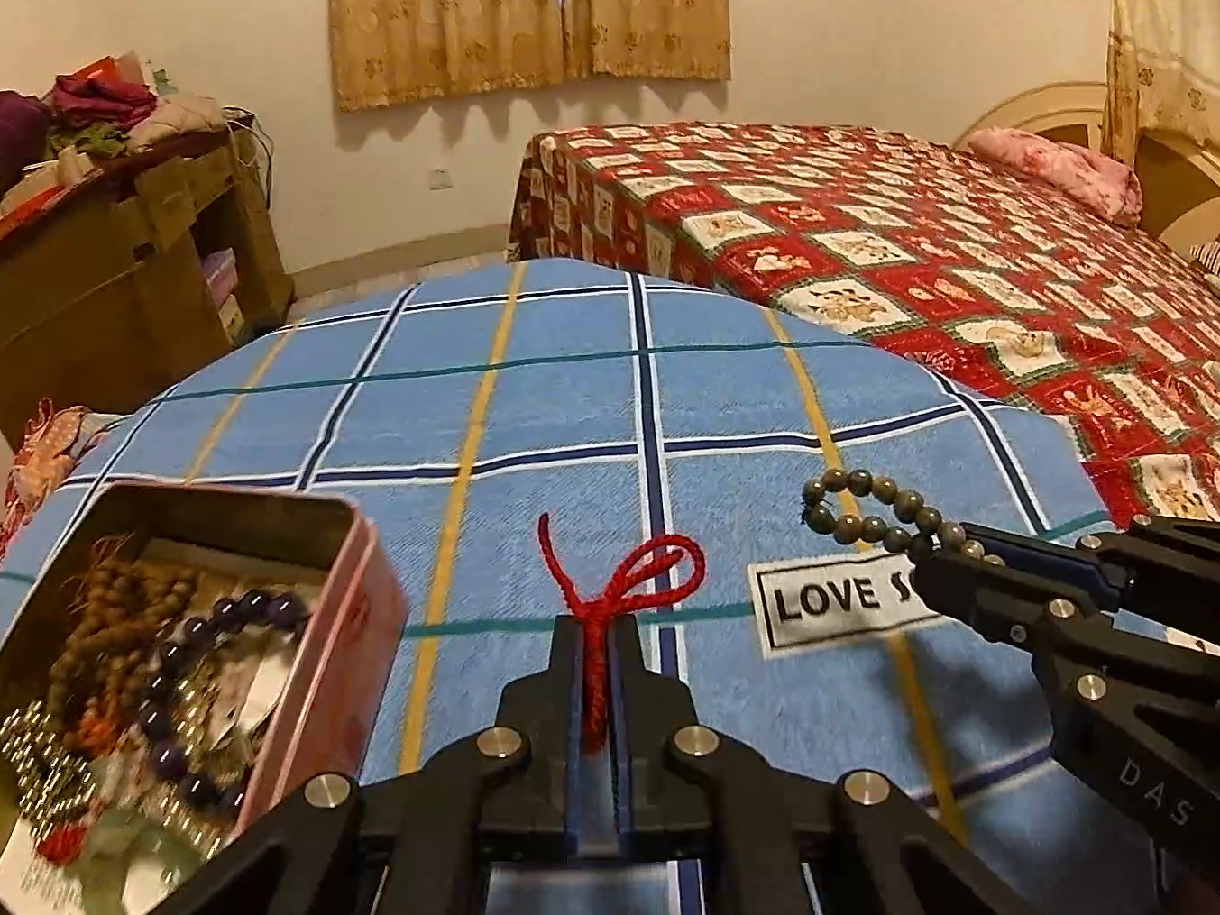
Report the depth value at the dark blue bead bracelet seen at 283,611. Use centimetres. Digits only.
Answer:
16.0
